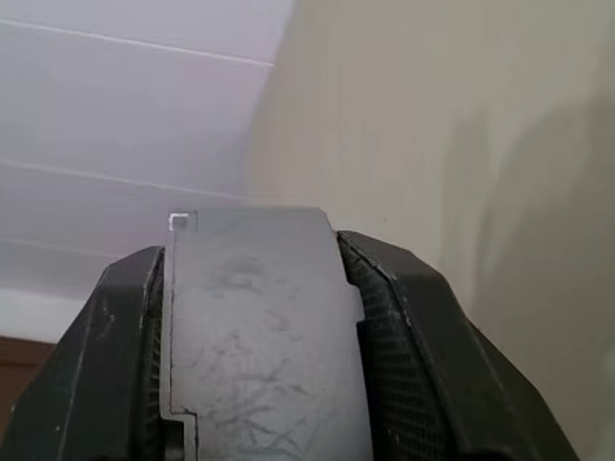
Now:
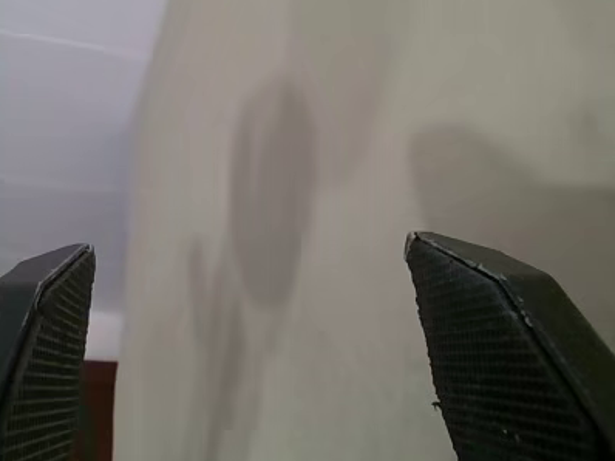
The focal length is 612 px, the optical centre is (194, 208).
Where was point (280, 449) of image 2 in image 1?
out of view
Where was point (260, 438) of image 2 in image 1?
hidden
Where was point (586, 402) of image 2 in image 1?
on the gripper
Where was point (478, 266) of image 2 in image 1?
on the gripper
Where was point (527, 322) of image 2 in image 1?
on the gripper
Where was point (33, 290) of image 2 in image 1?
on the gripper
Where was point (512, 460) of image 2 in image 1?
on the gripper
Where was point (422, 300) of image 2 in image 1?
on the gripper
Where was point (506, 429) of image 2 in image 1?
on the gripper
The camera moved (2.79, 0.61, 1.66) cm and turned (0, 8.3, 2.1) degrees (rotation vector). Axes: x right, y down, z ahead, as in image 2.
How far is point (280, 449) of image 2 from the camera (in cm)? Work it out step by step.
Same point in image 1: out of view, so can't triangulate
Estimated depth ≈ 22.7 cm
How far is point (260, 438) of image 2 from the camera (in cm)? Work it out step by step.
Same point in image 1: hidden, so can't triangulate
Estimated depth ≈ 25.1 cm
